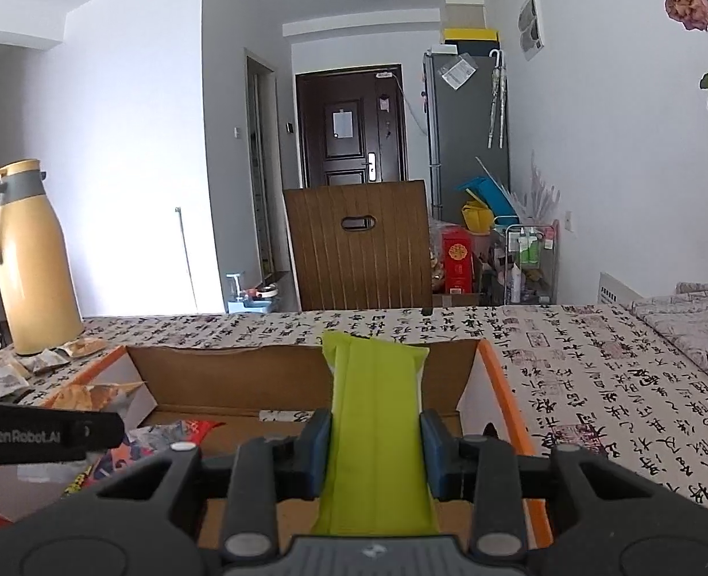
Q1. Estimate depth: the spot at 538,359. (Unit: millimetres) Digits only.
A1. 426

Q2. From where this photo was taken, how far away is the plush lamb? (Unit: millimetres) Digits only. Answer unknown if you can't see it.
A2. unknown

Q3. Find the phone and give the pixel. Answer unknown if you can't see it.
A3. unknown

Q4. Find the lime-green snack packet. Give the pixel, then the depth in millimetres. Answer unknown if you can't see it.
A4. 378,421, 121 millimeters

